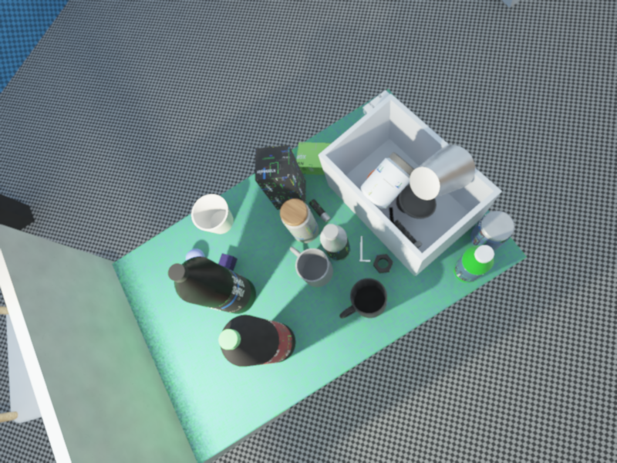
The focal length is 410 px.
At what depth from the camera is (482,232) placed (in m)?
0.835

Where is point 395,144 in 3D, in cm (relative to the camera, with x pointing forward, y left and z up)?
(101.3, -21.3, 21.3)

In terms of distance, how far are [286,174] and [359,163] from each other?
25.3 cm

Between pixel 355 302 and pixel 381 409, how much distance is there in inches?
37.95

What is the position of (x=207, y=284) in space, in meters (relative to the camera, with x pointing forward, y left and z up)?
(0.733, 0.179, -0.094)

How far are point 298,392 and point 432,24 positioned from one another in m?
1.993

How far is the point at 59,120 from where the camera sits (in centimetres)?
238.2

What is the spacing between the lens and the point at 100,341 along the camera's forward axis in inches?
32.68

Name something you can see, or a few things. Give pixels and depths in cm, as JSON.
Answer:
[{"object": "jar", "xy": [387, 180], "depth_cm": 79.0}, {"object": "mug", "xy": [366, 299], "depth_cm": 92.3}, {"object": "box", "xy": [279, 174], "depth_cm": 83.6}, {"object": "bottle", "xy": [256, 341], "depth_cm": 68.5}]

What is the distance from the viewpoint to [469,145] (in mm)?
1922

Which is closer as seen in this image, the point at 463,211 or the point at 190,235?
the point at 463,211

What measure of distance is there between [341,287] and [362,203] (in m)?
0.216

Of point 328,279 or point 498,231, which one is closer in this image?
point 498,231

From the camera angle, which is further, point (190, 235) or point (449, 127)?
point (449, 127)

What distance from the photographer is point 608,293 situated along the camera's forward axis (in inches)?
65.19

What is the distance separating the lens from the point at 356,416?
1.692m

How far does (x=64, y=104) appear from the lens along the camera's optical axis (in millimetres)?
2409

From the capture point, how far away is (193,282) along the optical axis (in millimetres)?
712
